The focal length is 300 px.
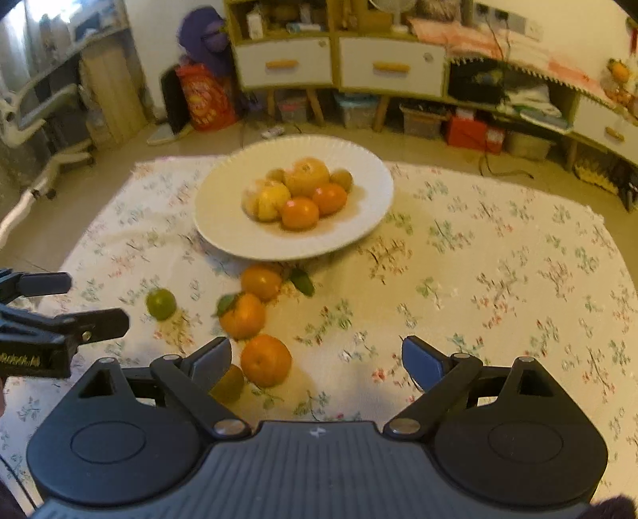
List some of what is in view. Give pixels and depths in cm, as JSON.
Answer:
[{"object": "darker fruit", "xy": [229, 385], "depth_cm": 19.6}, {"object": "plate", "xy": [223, 232], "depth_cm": 27.2}, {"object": "floral cloth", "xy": [499, 280], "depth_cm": 24.6}]

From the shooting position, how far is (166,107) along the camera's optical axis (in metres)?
1.05

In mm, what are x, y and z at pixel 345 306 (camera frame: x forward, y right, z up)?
(245, 25, -29)

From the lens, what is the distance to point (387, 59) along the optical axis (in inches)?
31.13

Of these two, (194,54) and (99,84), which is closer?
(194,54)

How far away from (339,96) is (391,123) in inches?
9.47

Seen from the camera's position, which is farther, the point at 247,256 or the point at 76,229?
the point at 76,229

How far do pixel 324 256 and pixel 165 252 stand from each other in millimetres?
180

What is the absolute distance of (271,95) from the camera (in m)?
1.03

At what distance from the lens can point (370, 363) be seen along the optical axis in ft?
0.70

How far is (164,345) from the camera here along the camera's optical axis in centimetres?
23.8

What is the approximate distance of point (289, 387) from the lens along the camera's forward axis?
0.692 ft

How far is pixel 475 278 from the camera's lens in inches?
9.86

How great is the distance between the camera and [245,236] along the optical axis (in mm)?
275

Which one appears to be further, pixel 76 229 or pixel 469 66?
pixel 76 229

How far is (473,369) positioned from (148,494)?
3.62 inches

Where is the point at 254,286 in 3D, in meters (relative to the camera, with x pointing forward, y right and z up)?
(0.247, -0.052, -0.013)

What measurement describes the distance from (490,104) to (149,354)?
1142 mm
